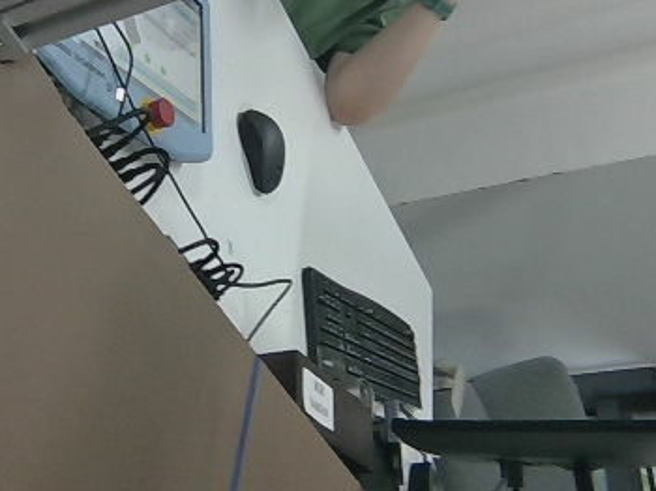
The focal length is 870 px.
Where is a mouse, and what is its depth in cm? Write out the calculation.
Pixel: (259, 135)
Edge pixels: (253, 108), (275, 186)
Span in pixels = √((275 - 253)² + (186 - 108)²) = 81 px
True span ≈ 10.3 cm
Distance from the camera = focal length × true span / span in pixels = 870 × 10.3 / 81 = 110.6 cm
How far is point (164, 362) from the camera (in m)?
0.651
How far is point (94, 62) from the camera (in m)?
0.772
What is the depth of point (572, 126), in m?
2.285
